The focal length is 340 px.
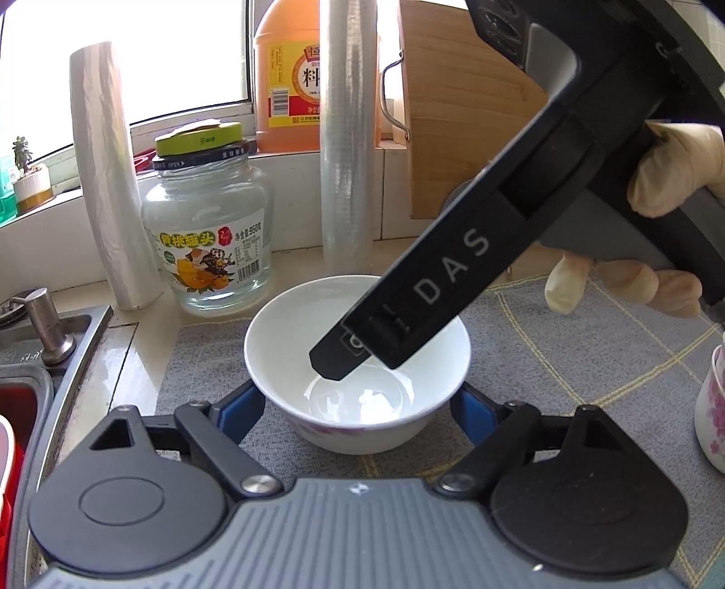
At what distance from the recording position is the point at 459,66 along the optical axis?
0.880 ft

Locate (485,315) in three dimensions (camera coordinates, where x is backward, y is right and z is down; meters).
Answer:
(-0.262, 0.103, 0.009)

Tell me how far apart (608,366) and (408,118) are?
0.275 m

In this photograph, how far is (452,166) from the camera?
290mm

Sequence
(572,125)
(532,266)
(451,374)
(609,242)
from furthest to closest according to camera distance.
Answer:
(532,266) → (451,374) → (609,242) → (572,125)

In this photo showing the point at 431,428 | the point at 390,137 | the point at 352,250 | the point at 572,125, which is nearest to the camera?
the point at 572,125

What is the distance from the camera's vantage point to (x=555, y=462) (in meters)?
0.059

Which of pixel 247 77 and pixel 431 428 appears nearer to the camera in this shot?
pixel 431 428

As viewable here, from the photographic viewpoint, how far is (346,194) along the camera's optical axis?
0.271 m

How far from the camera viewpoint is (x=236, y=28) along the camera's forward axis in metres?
0.320

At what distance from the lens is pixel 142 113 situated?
0.347m

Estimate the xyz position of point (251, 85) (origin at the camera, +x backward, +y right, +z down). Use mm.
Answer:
(-369, -145, -293)

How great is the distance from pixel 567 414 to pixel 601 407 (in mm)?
33

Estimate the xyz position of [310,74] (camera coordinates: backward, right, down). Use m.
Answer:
(-0.278, -0.048, -0.228)

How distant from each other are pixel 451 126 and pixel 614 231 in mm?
241

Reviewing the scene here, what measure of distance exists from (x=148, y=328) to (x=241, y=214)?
0.417 ft

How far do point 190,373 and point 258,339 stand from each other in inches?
3.39

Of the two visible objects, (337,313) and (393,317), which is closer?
(393,317)

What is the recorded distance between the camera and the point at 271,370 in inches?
6.12

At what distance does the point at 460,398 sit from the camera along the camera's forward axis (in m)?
0.131

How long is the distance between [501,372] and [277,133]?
0.991 feet

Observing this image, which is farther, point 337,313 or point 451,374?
point 337,313

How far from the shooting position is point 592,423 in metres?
0.077
